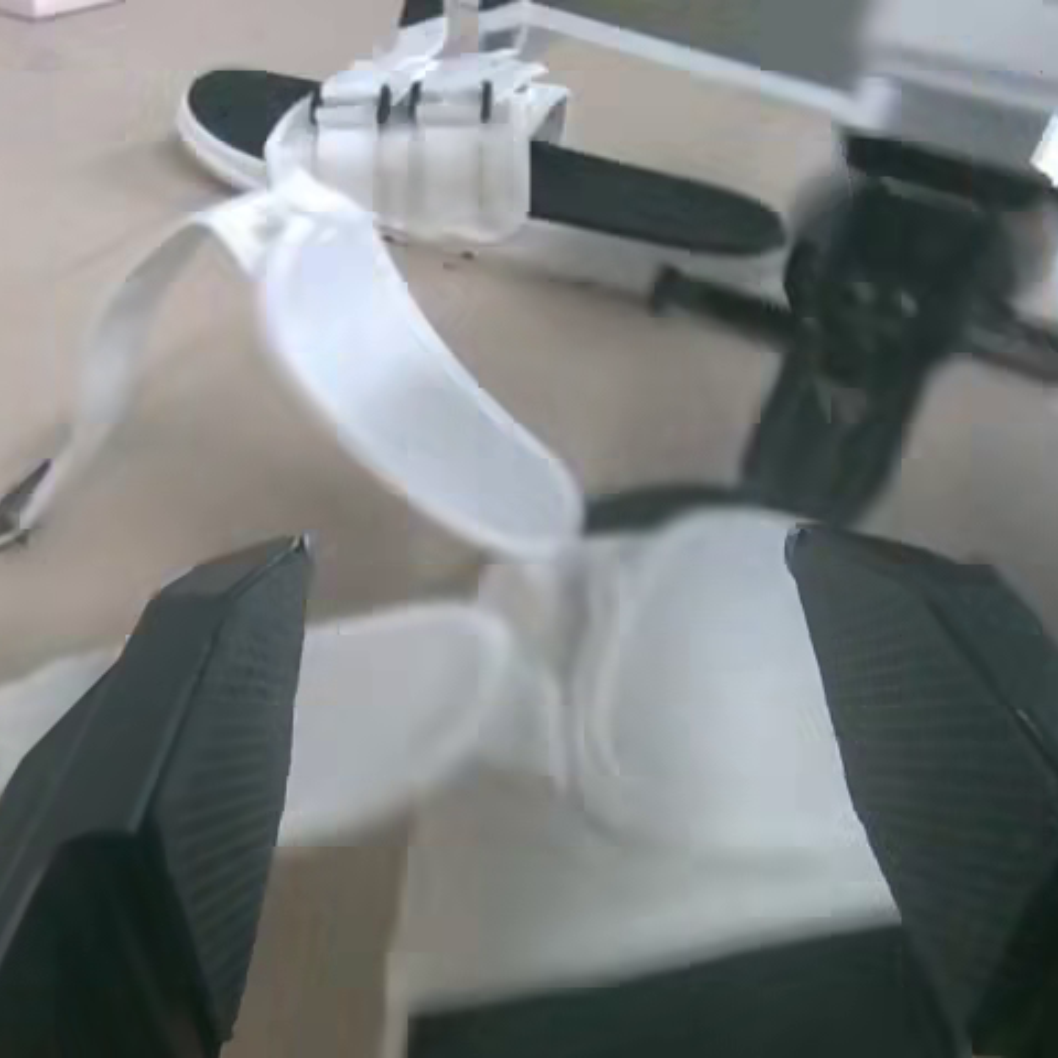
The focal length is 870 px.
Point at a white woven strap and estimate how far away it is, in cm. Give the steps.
Location: (422, 142)
Opposite edges: (322, 88), (529, 174)
Size in the image = √((529 - 322)² + (174 - 88)²) = 224 px
Physical size ≈ 8.7 cm
Depth = focal length × physical size / size in the image = 870 × 8.7 / 224 = 33.8 cm
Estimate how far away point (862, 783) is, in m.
0.09
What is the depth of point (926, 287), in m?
0.20
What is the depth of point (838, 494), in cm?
21.4
